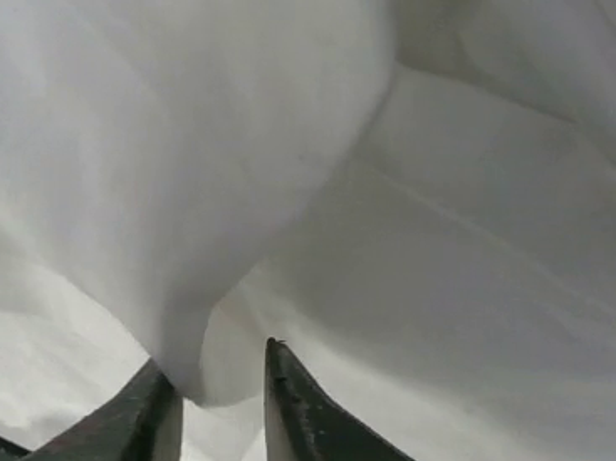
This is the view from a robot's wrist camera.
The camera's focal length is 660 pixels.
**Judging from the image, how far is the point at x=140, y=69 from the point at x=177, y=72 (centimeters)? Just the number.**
1.0

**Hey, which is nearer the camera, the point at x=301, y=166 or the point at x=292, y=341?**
point at x=301, y=166

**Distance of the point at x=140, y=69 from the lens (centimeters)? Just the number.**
13.4

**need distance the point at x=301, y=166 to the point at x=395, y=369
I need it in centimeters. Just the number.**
5.3

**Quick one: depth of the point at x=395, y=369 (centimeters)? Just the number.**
14.8

